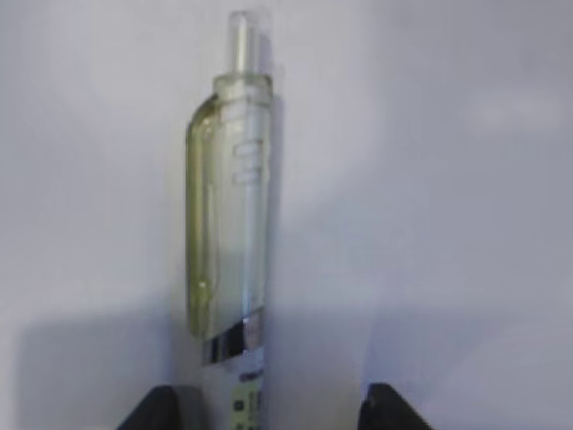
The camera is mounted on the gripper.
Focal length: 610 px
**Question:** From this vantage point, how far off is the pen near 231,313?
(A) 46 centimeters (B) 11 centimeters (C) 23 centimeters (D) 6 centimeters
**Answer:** (B)

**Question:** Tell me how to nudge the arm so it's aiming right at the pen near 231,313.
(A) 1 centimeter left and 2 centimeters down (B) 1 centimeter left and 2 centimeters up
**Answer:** (B)

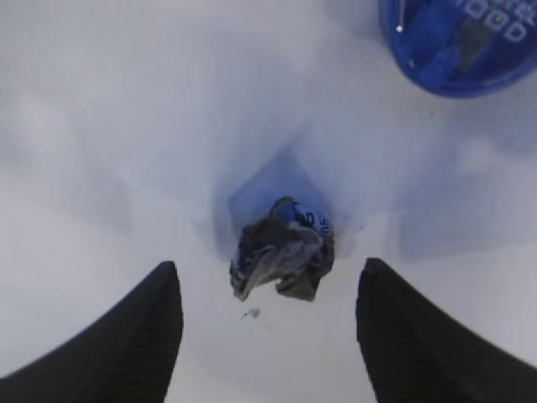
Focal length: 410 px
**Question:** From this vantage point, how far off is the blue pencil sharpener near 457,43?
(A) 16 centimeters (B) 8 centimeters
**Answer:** (B)

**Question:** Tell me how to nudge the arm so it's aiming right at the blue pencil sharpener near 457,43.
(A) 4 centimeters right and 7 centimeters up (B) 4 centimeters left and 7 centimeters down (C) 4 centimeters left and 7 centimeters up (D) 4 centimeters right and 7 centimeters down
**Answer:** (A)

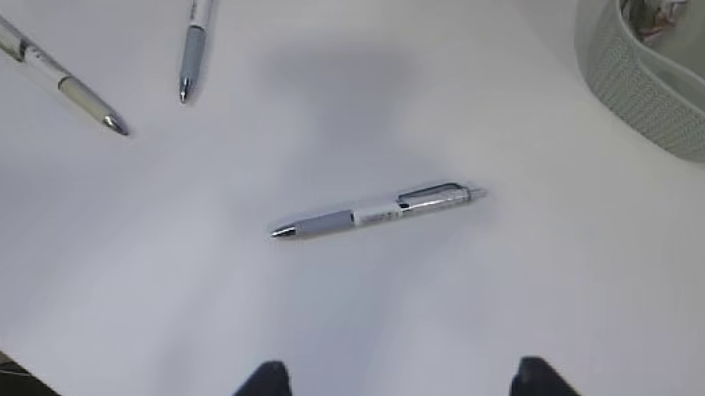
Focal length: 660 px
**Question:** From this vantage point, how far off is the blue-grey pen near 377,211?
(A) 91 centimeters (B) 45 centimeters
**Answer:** (B)

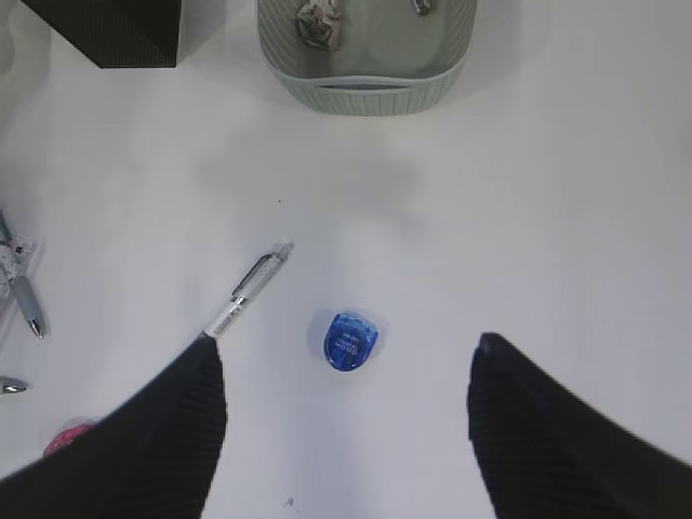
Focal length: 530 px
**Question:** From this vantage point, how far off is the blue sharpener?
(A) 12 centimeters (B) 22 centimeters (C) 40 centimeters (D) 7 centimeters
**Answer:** (C)

